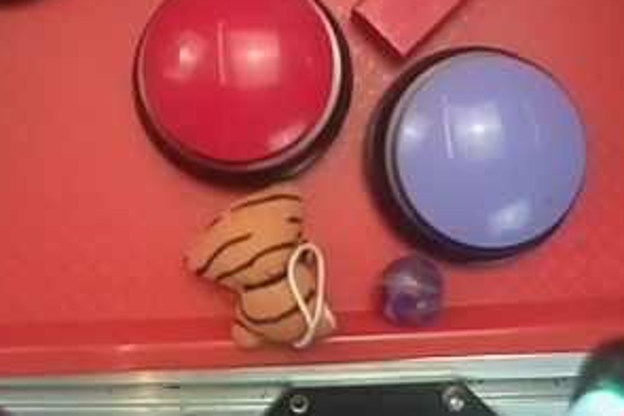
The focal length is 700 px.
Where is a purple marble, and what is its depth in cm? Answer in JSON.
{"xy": [409, 288], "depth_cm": 27.4}
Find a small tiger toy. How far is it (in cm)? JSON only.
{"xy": [259, 262], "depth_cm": 26.5}
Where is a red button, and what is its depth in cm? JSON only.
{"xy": [242, 64], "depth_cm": 26.4}
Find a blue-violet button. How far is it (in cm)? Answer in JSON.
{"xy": [479, 153], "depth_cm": 26.5}
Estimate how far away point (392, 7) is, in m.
0.284
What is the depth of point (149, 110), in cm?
27.6
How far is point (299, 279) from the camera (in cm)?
26.3
